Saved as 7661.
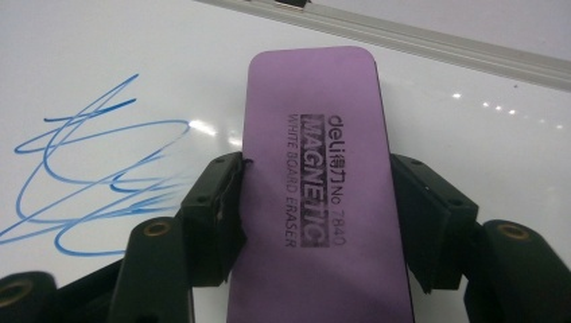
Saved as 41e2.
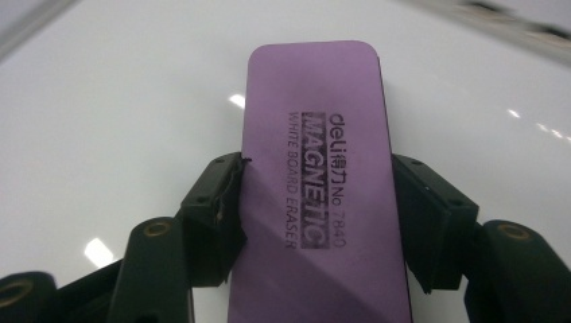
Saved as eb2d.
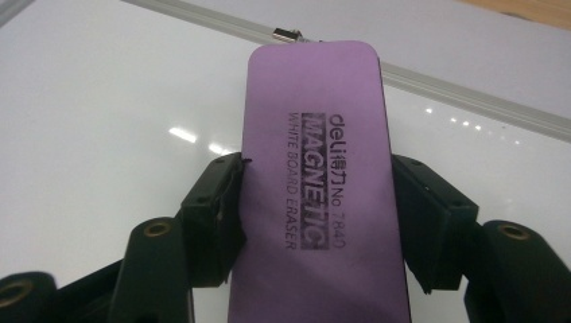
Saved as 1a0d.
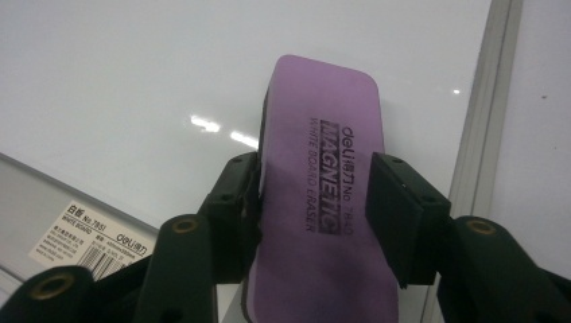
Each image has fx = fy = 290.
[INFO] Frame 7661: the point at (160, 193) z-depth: 128 millimeters.
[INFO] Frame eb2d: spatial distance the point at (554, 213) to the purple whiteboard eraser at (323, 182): 157 millimeters.
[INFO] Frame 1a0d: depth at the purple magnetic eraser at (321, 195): 95 millimeters.
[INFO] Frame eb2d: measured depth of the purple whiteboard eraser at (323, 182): 85 millimeters.
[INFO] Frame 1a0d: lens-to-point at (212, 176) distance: 158 millimeters.
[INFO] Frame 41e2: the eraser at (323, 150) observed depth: 86 millimeters.
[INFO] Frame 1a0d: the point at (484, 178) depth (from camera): 141 millimeters.
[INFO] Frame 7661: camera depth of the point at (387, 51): 150 millimeters.
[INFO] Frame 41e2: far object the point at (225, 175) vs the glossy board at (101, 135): The glossy board at (101, 135).
